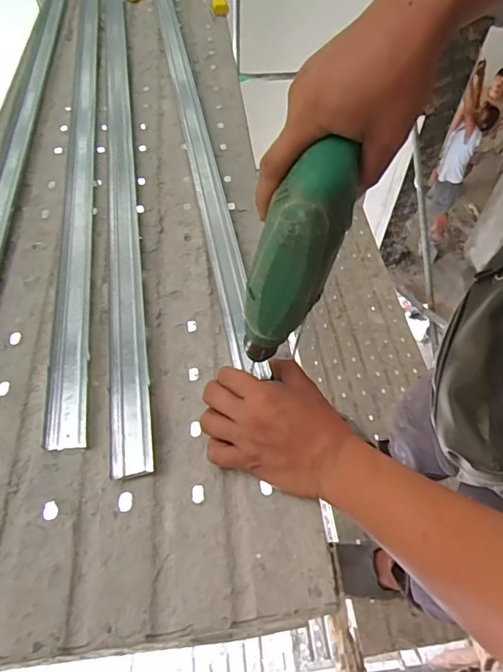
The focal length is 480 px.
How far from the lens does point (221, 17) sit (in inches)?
38.52

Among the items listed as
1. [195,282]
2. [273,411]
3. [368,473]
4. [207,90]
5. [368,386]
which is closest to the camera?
[368,473]

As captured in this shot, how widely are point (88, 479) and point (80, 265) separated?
0.27 meters

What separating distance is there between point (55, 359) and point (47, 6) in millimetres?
861

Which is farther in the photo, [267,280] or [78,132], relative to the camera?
[78,132]

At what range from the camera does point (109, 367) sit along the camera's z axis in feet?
1.65

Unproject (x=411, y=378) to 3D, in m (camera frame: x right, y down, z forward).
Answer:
(0.488, 0.126, 1.439)

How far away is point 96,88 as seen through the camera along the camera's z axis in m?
0.82

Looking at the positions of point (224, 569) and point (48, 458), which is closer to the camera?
point (224, 569)

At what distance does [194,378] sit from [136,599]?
198mm

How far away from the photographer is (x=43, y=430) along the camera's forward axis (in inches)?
17.93

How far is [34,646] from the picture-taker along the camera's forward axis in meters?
0.36

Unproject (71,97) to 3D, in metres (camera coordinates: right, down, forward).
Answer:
(-0.310, -0.410, 0.807)

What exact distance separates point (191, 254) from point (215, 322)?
0.349ft

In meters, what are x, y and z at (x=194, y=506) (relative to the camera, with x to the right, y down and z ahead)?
(-0.048, 0.146, 0.421)

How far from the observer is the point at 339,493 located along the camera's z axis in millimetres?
382

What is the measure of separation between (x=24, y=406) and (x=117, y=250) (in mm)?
220

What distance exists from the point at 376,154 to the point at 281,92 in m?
2.54

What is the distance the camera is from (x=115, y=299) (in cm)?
55.5

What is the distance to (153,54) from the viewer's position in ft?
2.89

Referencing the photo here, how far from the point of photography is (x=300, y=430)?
40.6 centimetres

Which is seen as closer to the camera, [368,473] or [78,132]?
[368,473]

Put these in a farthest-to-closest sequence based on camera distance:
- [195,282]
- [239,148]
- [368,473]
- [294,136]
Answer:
1. [239,148]
2. [195,282]
3. [368,473]
4. [294,136]
